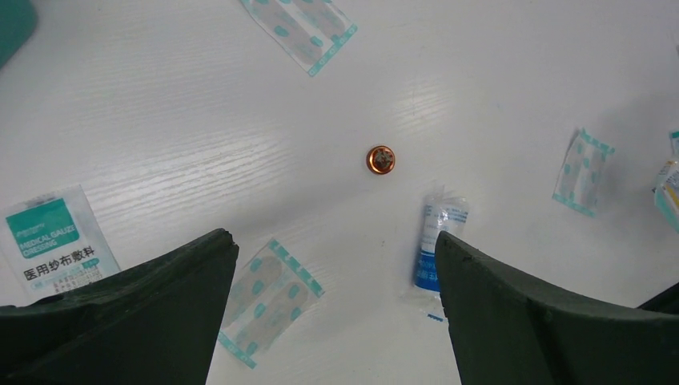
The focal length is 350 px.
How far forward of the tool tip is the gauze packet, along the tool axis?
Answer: Approx. 4.6 cm.
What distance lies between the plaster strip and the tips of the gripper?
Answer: Approx. 16.7 cm.
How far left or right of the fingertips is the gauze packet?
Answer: Left 20.4 cm.
